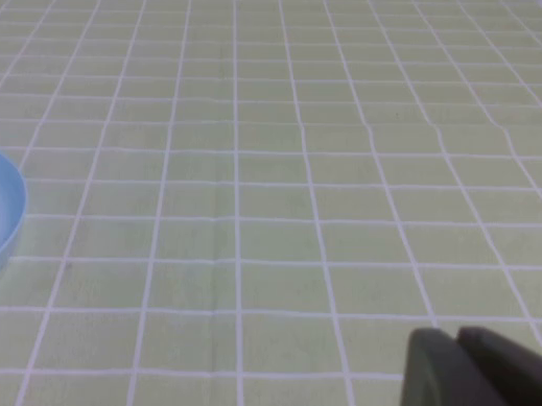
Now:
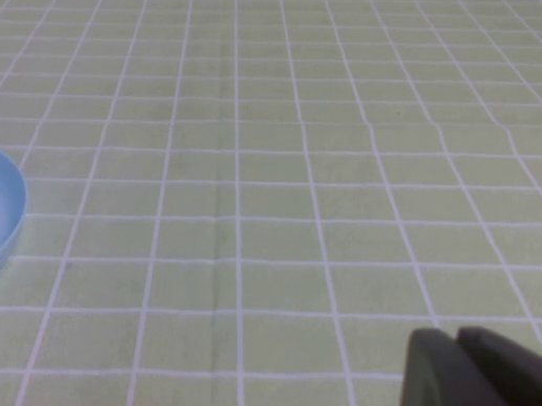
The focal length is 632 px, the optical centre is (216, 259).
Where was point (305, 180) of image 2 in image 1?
[304, 180]
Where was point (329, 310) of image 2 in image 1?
[328, 310]
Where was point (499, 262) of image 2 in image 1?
[498, 262]
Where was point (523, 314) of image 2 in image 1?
[522, 314]
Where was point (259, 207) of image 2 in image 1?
[258, 207]
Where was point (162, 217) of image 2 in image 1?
[161, 218]
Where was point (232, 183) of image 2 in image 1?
[231, 183]
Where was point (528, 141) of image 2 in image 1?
[527, 142]
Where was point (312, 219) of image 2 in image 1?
[311, 220]
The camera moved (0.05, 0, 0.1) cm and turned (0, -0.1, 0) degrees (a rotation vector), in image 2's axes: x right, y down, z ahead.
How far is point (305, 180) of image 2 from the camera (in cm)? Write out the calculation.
Same point in image 1: (304, 180)
Lens distortion: small
Corrected for the turn = (304, 180) rotated by (0, 0.1, 0) degrees = (305, 180)
Disparity in x = 305 - 305 = 0 px, too small to triangulate
Estimated depth ~ 43.0 cm
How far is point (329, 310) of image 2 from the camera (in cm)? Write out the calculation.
Same point in image 1: (328, 310)
Lens distortion: small
Corrected for the turn = (328, 310) rotated by (0, 0.1, 0) degrees = (329, 310)
Disparity in x = 329 - 329 = 0 px, too small to triangulate
Estimated depth ~ 33.3 cm
